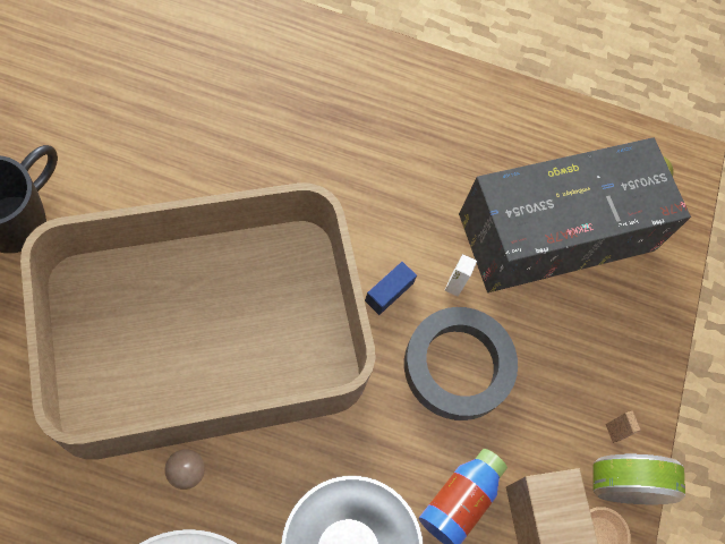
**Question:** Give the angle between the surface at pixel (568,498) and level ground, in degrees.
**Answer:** 0

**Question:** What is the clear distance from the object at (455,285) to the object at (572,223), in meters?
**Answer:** 0.021

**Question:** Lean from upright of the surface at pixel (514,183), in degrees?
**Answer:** 90

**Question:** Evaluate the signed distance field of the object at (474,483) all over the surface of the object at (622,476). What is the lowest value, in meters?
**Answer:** 0.084

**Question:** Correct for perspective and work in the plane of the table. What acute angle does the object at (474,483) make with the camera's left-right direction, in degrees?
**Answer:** 50

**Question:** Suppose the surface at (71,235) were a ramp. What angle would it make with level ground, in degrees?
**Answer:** 90

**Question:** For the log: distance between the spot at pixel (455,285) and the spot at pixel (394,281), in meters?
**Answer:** 0.065

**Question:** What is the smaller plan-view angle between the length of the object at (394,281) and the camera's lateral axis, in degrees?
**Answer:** 45

